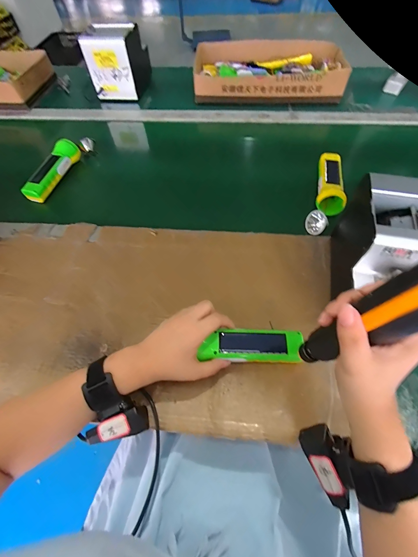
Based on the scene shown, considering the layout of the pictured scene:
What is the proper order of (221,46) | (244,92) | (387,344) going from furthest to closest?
(221,46)
(244,92)
(387,344)

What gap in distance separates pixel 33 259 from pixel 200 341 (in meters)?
0.37

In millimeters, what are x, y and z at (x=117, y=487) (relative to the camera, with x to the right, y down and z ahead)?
(-134, 308, 386)

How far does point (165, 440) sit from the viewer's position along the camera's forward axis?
39.9 centimetres

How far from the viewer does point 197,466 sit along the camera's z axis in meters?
0.40

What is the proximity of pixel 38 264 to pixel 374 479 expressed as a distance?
56.1 cm

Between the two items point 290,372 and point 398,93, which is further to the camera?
point 398,93

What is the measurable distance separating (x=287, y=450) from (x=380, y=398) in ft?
0.97

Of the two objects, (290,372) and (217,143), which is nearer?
(290,372)

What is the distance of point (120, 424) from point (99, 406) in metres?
0.03

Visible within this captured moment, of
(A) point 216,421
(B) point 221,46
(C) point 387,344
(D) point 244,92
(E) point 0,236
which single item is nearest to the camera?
(C) point 387,344

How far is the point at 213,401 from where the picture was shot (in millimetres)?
354

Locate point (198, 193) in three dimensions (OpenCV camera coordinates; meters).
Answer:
(-0.036, -0.300, 0.927)

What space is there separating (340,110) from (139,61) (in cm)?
59.5

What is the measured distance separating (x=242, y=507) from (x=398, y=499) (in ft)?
0.75

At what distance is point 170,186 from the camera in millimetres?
880

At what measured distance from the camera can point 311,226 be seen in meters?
0.51

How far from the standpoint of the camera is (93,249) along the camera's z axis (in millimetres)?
497

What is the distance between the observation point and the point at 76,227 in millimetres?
524

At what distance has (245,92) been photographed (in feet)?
2.37

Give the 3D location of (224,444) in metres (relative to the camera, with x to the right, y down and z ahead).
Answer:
(0.025, 0.269, 0.425)

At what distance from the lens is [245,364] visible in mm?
376

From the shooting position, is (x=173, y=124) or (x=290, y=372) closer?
(x=290, y=372)
